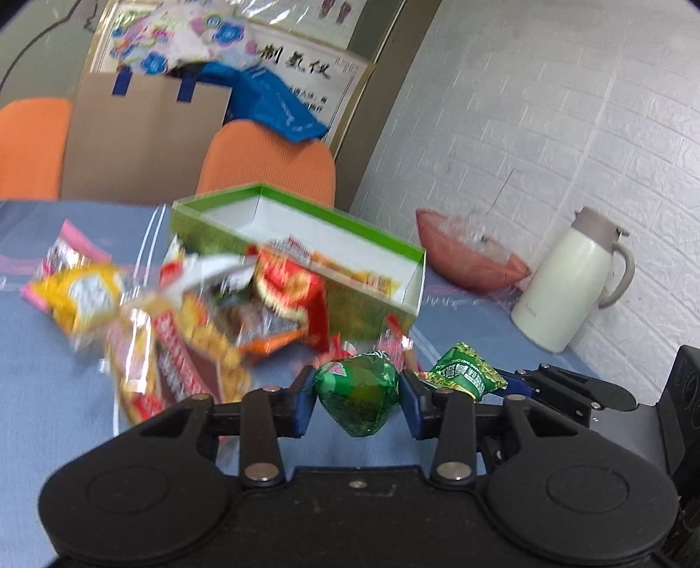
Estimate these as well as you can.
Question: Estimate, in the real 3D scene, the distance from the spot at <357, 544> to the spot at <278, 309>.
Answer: 21.9 cm.

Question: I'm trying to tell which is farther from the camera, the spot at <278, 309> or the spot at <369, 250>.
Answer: The spot at <369, 250>.

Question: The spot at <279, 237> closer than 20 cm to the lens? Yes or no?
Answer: No.

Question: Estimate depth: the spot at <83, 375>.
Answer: 16.2 cm.

